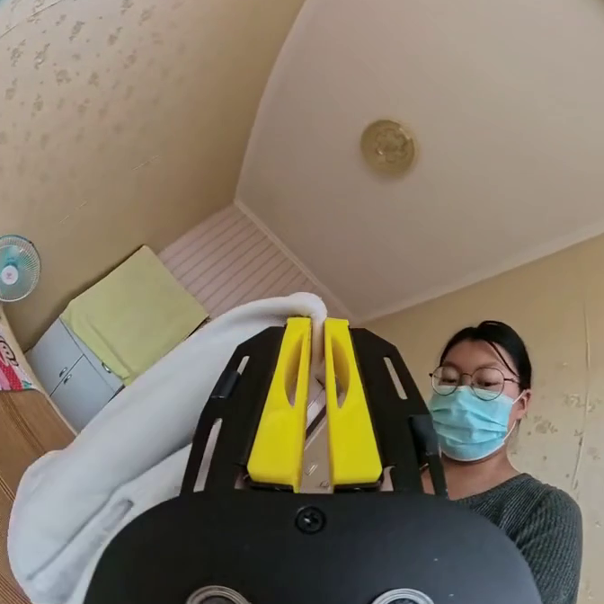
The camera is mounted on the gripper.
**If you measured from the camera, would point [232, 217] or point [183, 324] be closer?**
point [183, 324]

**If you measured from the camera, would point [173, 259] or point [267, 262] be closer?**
point [173, 259]

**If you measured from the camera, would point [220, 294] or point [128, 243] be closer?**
point [128, 243]

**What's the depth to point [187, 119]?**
1.42 m

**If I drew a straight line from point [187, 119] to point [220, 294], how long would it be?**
1.72 m

